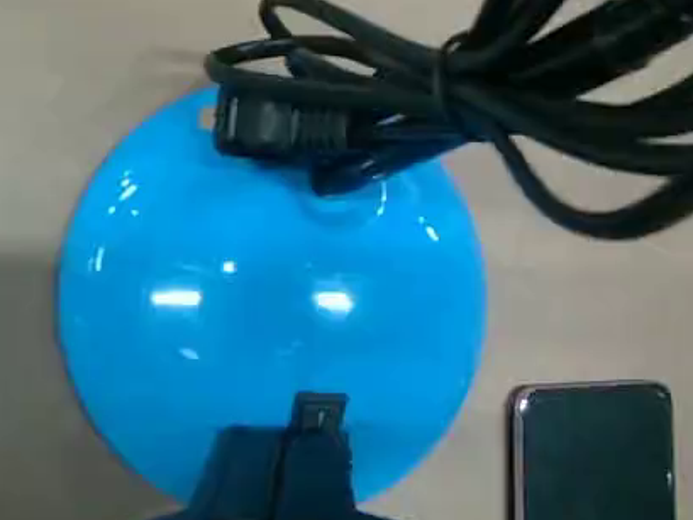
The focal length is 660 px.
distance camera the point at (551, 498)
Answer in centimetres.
24.2 cm
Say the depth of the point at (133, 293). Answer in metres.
0.184 m
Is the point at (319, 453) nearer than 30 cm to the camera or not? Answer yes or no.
yes
